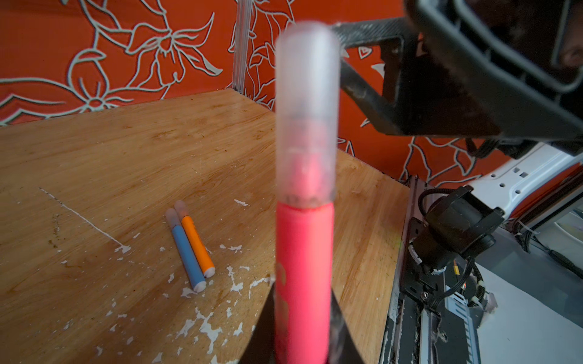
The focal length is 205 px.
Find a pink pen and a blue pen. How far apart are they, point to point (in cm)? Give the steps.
Pink pen: at (302, 268), depth ≈ 4.8 cm
Blue pen: at (186, 252), depth ≈ 28.1 cm
Gap across the image ≈ 17.3 cm
Depth gap = 28.1 - 4.8 = 23.3 cm
Distance = √(gap across the image² + depth gap²) = √(17.3² + 23.3²) = 29.0 cm
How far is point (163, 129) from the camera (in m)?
0.491
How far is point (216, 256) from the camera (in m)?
0.300
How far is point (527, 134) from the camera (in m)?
0.080
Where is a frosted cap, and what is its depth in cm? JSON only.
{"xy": [306, 109], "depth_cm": 4.3}
